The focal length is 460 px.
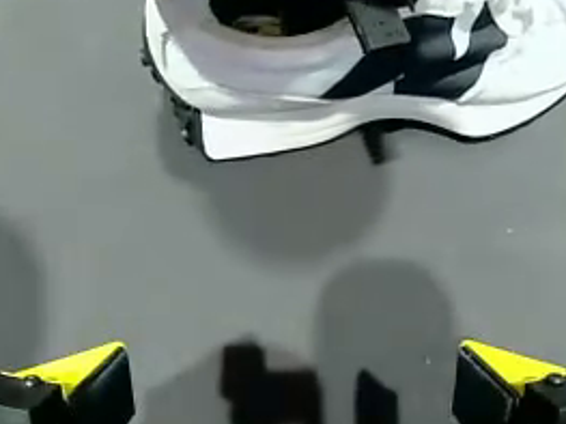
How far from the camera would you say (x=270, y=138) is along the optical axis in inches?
9.80

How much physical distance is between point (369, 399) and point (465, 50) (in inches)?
7.16

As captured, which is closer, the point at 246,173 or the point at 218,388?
the point at 218,388

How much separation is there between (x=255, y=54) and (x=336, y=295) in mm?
127

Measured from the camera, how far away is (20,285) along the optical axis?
0.798ft

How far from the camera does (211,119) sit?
0.788 ft

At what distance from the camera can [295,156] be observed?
0.260 m

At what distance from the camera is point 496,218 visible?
24.2cm

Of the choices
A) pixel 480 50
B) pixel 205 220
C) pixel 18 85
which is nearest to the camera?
pixel 480 50

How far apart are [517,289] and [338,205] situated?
0.112 m

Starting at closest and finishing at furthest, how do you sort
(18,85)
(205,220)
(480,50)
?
(480,50), (205,220), (18,85)

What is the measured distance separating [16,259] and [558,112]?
36.3 centimetres

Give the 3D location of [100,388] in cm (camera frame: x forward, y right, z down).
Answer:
(9.1, -4.1, 4.0)

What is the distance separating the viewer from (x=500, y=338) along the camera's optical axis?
220 mm

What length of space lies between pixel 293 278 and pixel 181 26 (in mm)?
138

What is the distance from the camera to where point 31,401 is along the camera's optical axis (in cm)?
6.5

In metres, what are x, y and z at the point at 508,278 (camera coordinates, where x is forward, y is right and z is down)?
(0.230, 0.125, 0.038)

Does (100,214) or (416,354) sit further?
(100,214)

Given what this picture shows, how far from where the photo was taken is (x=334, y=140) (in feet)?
0.857

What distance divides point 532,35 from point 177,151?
221mm

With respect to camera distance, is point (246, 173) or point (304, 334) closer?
point (304, 334)

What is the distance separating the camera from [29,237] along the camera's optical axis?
0.253 meters

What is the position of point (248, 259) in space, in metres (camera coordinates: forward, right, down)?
(0.243, -0.018, 0.025)
